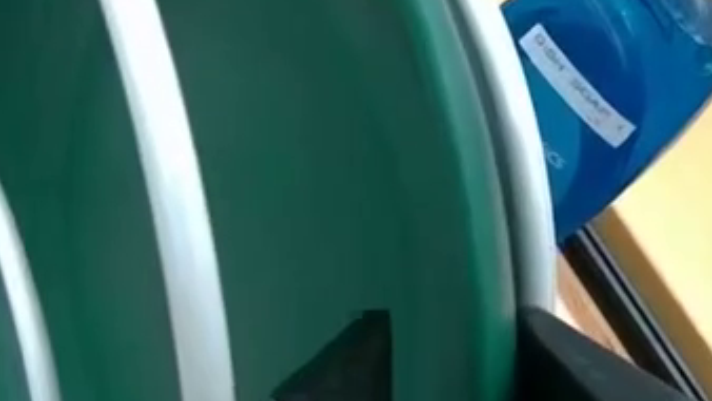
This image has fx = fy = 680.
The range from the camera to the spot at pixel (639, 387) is 74mm.
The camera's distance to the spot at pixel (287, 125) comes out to 142mm.
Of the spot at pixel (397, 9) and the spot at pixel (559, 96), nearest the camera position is the spot at pixel (397, 9).
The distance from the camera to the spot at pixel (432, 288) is 104mm.
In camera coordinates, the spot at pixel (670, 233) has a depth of 550mm.
